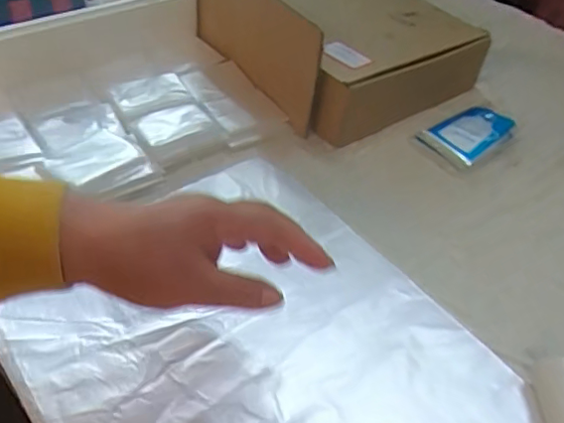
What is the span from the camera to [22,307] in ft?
1.47

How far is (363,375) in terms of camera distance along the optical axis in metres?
0.43

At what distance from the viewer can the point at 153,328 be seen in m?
0.44

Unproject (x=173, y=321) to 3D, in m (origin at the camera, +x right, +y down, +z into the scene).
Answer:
(-0.087, 0.088, 0.447)

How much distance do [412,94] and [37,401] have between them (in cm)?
48.8

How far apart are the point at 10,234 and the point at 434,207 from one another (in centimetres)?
40.6

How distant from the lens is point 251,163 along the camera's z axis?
0.59 metres

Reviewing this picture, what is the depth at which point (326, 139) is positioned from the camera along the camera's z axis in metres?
0.62

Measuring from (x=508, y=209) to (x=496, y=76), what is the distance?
0.26m

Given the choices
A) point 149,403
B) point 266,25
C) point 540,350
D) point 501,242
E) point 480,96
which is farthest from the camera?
point 480,96

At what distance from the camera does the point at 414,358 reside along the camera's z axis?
435mm

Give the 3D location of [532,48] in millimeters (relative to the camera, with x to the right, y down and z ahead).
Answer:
(360, -234, 800)

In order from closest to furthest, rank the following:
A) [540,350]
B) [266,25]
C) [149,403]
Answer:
[149,403], [540,350], [266,25]

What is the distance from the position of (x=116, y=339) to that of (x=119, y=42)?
385mm

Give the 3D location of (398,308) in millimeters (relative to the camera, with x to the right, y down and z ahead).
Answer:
(98, 82, 470)

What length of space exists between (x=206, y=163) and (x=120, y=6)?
0.814 ft

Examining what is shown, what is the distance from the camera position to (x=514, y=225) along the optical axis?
55.4cm

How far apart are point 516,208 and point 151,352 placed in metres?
0.39

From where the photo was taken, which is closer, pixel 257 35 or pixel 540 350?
pixel 540 350

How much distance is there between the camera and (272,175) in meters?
0.58

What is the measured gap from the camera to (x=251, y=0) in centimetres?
61.6
